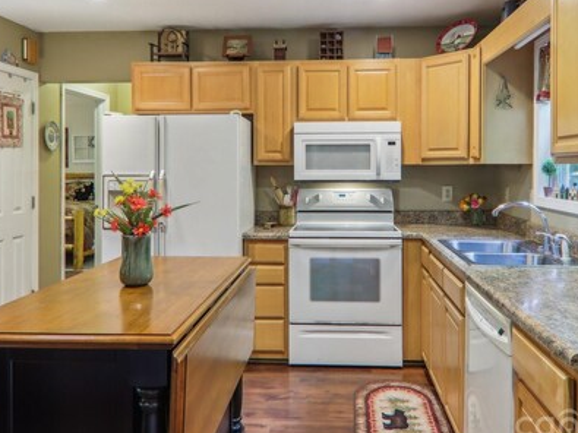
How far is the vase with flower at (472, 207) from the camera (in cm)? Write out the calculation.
Edge pixels: (472, 193), (472, 226)
Actual span ~ 25.8 cm
Span in pixels = 226 - 193 = 33 px
Focal length ~ 480 px
Depth = focal length * actual span / span in pixels = 480 * 25.8 / 33 = 375.3 cm
